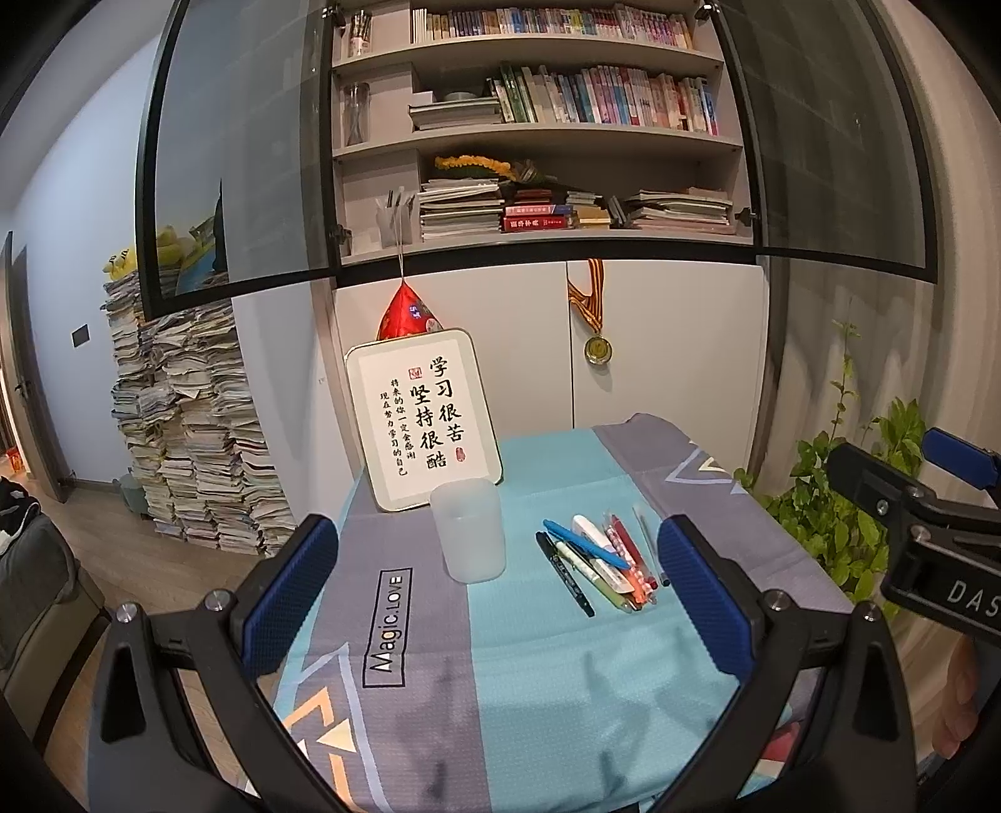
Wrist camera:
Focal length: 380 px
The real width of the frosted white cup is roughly 6.4 cm.
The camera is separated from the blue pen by 45.4 cm.
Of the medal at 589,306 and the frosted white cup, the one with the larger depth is the medal.
